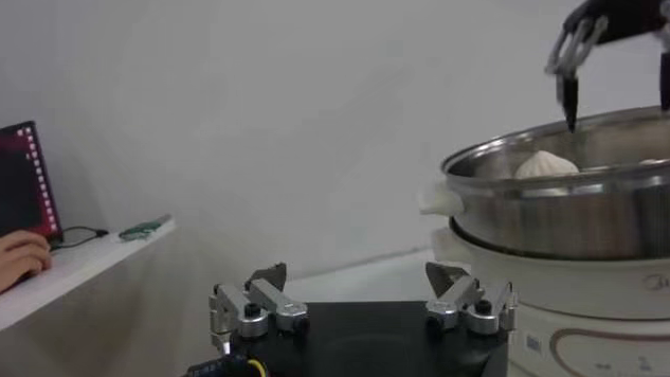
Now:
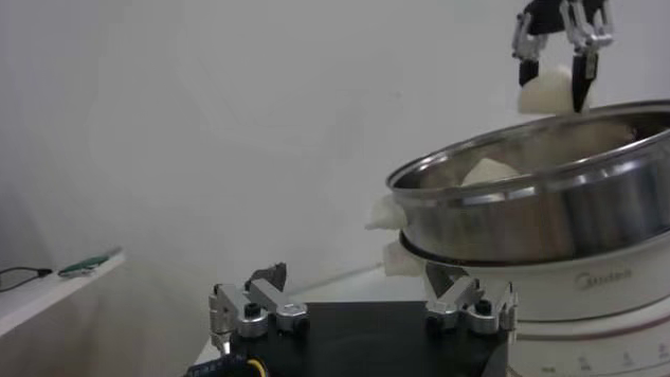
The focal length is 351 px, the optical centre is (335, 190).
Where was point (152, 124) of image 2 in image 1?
[206, 99]
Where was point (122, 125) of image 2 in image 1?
[178, 98]
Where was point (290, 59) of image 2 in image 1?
[343, 40]
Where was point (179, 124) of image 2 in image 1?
[231, 100]
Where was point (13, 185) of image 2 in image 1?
[79, 151]
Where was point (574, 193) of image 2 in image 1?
[646, 193]
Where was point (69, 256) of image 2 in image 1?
[125, 220]
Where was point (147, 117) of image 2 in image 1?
[202, 91]
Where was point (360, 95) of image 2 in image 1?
[411, 79]
